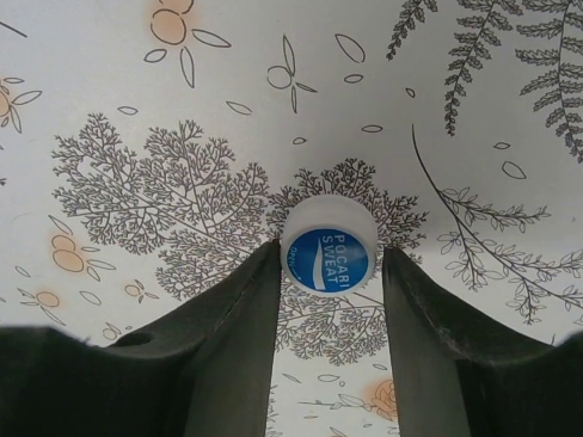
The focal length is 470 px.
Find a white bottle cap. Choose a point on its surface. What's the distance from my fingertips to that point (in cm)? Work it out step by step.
Where the fingertips would meet: pixel (331, 254), depth ≈ 14.9 cm
White bottle cap: pixel (330, 231), depth ≈ 13.7 cm
Ahead = object depth − fingertip depth = 13.7 − 14.9 = -1.2 cm
Right of the fingertips ≈ 0.0 cm
Down from the fingertips ≈ -0.8 cm
Straight-line distance = √(ahead² + right² + down²) = √((-1.2)² + 0.0² + (-0.8)²) = 1.4 cm
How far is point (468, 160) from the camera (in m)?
0.14
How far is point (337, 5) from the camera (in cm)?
11.8
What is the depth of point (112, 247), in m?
0.16
